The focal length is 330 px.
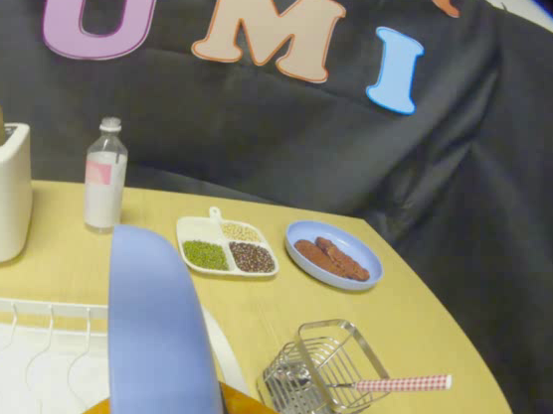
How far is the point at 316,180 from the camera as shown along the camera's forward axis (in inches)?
37.93

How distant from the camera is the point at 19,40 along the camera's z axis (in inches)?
19.38

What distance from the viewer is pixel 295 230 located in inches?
26.66

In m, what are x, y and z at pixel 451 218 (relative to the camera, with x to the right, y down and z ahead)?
(0.655, 0.015, 1.082)

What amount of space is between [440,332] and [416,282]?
0.170 m

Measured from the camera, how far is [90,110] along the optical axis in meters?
0.677

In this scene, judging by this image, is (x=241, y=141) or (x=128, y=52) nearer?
(x=128, y=52)

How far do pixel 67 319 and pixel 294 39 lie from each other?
859mm

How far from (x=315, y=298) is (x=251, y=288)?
0.116m

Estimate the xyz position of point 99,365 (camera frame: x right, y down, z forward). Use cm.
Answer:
(-16.3, 17.3, 24.1)

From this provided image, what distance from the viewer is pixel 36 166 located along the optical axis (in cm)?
67.9

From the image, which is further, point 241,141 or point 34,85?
point 241,141

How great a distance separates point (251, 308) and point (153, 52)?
26.96 inches

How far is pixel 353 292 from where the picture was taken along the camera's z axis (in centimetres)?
57.0

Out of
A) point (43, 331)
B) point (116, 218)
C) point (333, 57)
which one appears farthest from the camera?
point (333, 57)

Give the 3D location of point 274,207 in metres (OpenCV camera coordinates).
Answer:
(-0.005, 0.002, 0.801)

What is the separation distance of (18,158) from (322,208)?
83.5 cm

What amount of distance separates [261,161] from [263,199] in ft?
0.431

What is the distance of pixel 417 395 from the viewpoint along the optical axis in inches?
14.67

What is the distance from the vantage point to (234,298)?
1.418 ft

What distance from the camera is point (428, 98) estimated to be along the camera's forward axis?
0.920m

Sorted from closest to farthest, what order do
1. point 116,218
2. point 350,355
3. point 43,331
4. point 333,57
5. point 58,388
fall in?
1. point 58,388
2. point 43,331
3. point 350,355
4. point 116,218
5. point 333,57

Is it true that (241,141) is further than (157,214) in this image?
Yes
